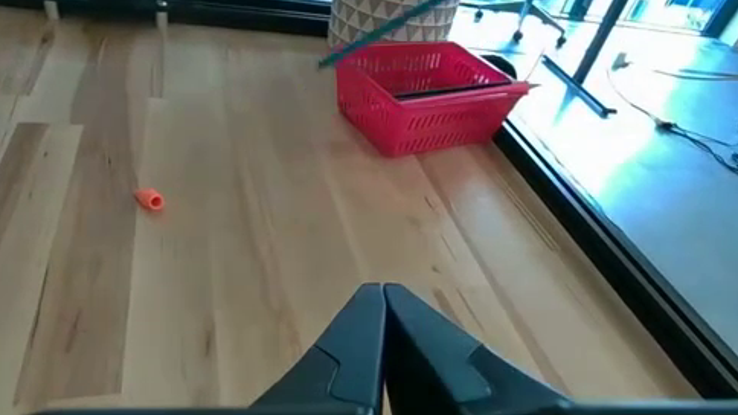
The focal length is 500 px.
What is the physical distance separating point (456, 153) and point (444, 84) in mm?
99

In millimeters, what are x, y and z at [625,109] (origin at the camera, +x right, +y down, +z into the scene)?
(1533, -587, 3060)

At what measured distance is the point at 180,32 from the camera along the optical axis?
1.725 ft

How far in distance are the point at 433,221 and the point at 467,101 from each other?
11.9 cm

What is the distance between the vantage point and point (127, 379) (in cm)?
22.3

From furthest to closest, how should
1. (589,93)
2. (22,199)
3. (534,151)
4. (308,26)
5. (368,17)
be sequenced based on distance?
(589,93)
(308,26)
(368,17)
(534,151)
(22,199)

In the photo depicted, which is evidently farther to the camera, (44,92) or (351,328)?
(44,92)

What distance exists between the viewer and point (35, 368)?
216 millimetres

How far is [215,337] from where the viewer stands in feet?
0.824

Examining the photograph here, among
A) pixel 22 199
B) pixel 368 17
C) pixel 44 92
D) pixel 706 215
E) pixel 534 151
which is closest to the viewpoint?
pixel 22 199

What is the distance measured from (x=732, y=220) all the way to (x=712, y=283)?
0.576m

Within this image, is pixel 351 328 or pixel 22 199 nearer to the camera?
pixel 351 328

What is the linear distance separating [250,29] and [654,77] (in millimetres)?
3820

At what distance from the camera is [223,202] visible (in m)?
0.334

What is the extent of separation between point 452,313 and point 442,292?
1.8 centimetres

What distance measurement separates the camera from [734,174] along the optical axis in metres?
2.655

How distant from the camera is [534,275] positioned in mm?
351

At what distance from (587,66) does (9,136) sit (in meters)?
3.365

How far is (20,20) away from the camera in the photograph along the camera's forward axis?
18.33 inches

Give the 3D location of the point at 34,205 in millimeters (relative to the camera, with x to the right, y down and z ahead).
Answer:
(-206, -1, 291)

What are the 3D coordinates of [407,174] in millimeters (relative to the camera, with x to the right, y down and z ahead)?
(31, -27, 413)

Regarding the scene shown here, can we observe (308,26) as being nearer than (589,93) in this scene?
Yes

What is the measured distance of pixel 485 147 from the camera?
479 mm
